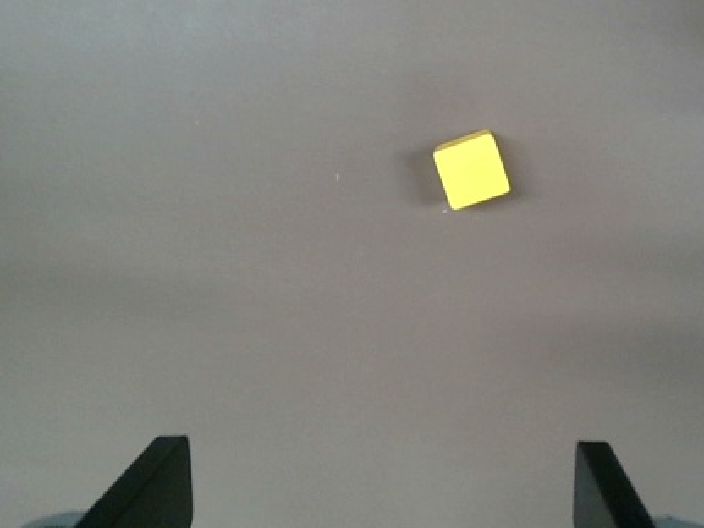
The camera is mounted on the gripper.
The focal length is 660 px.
Which one is closer up, pixel 99,236 or the block located at 471,170?
=> block located at 471,170
Let me check the distance from the block located at 471,170 to pixel 473,102. In cm, please. Digits only.
=> 6.8
From this vantage point, how far off is pixel 522,139 in cm? Digits only.
=> 54.2
distance camera pixel 473,102
In cm, please. Digits only.
=> 54.0
How far do you reckon pixel 99,236 is from pixel 522,139 in cm? Digits only.
=> 39.4
Distance between pixel 385,70 and pixel 676,435 please
In cm, please. Digits only.
=> 43.0
Is pixel 385,70 less than 100 cm out from the lens?
=> yes
